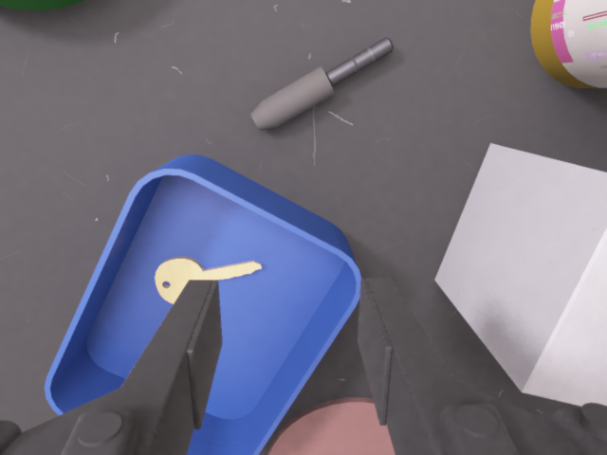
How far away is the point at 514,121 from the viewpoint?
195 millimetres

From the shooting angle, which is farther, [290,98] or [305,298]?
[305,298]

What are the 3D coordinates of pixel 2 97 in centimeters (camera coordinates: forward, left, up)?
(18.5, 13.0, 5.6)

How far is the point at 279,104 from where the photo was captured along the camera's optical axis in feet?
0.582

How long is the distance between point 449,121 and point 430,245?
60mm

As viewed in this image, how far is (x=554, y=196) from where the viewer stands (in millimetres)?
144

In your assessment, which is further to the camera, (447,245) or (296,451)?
(296,451)

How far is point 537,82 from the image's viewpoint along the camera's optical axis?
19.0 cm

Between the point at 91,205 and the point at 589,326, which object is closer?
the point at 589,326

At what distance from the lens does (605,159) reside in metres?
0.202

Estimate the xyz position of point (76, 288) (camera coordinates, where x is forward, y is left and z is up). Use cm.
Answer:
(21.3, 11.3, -3.1)

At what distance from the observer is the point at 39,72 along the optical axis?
0.599ft

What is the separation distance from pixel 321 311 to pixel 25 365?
0.159m

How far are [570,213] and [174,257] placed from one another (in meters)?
0.164

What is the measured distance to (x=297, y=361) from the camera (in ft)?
0.675

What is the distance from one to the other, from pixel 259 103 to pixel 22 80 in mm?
102

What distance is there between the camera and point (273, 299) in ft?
0.705
